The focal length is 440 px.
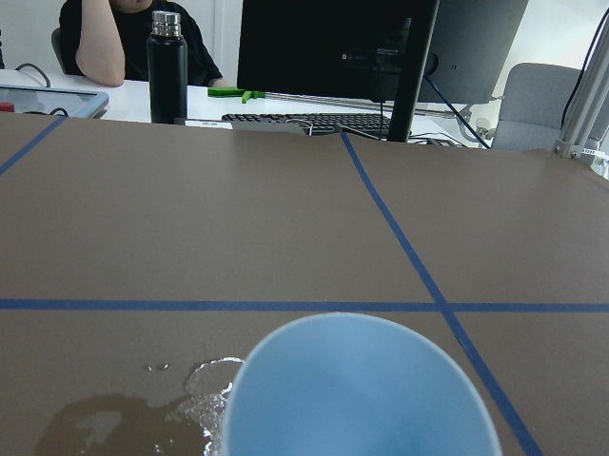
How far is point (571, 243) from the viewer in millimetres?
464

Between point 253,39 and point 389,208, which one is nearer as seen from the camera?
point 389,208

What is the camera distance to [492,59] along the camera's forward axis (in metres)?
0.845

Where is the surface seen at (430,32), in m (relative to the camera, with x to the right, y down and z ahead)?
(0.194, -0.300, 0.677)

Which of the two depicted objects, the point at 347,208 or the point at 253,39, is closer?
the point at 347,208

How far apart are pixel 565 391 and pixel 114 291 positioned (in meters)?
0.308

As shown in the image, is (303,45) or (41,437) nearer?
(41,437)

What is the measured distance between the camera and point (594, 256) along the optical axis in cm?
44.3

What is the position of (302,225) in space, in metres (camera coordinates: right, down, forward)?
(-0.003, -0.001, 0.425)

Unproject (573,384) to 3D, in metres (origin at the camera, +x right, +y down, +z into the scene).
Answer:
(0.176, 0.104, 0.286)

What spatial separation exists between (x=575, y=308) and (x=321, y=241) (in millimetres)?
219

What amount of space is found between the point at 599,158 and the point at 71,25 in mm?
1272

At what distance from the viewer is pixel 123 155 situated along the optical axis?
51.9 cm

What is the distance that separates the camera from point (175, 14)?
2.578 ft

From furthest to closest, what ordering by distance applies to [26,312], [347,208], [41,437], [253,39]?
[253,39]
[347,208]
[26,312]
[41,437]

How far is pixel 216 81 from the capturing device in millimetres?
1513

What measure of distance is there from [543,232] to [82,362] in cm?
45.5

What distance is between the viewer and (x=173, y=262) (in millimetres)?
347

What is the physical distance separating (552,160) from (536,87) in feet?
4.232

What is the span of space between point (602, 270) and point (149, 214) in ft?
1.428

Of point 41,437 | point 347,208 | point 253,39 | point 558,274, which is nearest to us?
point 41,437

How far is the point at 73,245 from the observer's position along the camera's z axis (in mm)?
351

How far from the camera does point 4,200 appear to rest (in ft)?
1.304
